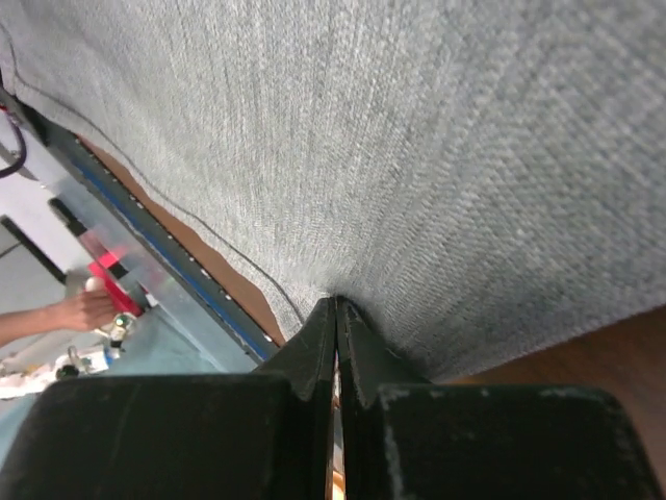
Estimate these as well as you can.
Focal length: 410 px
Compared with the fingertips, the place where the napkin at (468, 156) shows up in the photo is higher.
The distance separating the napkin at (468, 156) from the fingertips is 3.6 inches.
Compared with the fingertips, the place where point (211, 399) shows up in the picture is lower.
